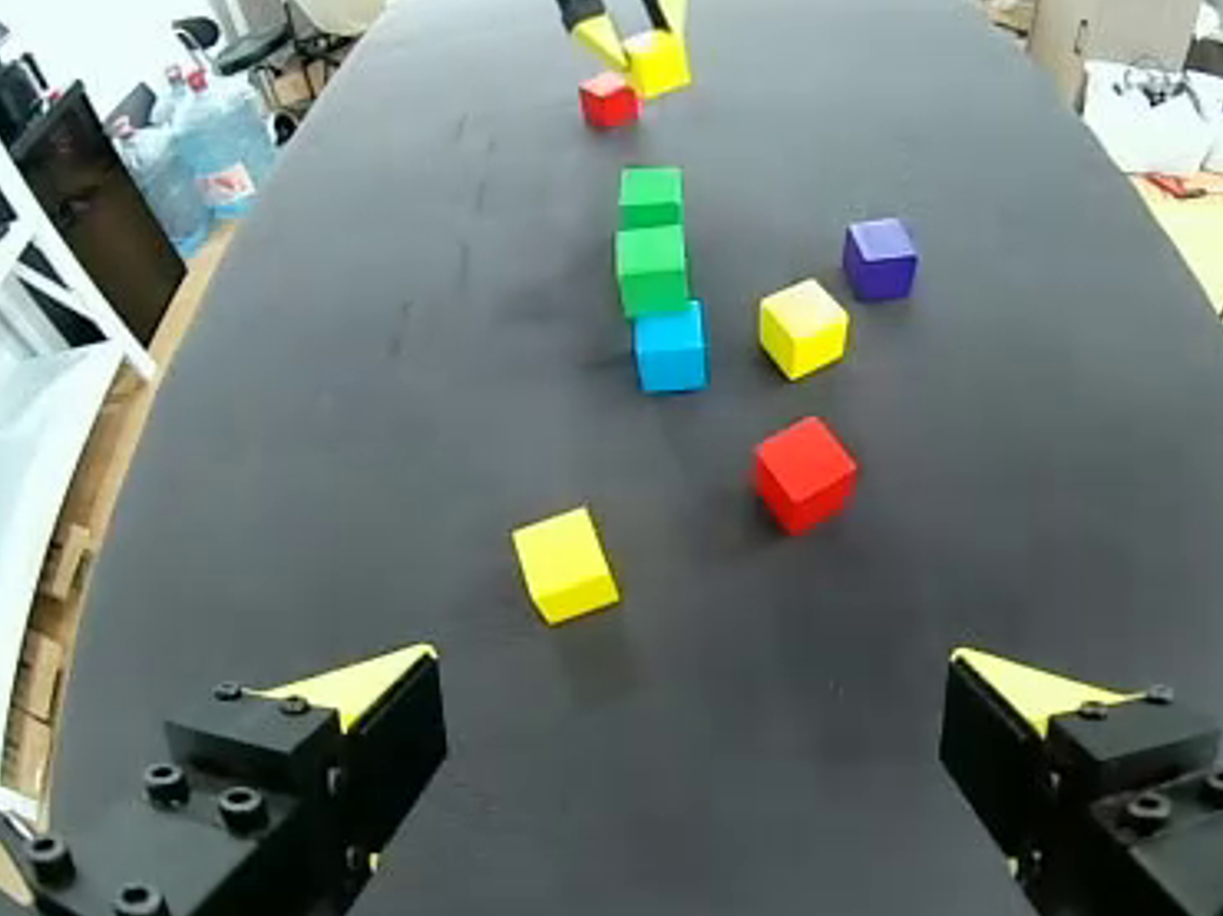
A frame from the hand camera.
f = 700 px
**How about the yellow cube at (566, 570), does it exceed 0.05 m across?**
No.

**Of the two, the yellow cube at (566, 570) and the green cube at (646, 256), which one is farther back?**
The green cube.

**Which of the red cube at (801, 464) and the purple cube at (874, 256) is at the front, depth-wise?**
The red cube.

